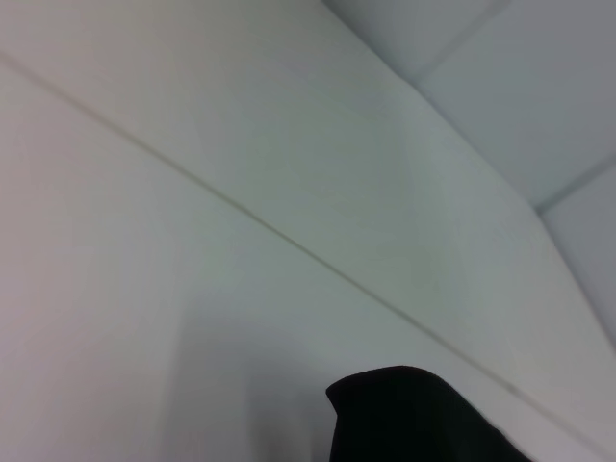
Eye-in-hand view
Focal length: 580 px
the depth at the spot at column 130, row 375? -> 20 centimeters
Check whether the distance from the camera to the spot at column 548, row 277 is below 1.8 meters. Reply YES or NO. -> YES
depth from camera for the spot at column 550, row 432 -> 47 centimeters
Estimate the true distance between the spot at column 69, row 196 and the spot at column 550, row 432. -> 41 centimeters
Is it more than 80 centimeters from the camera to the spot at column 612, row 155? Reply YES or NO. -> YES
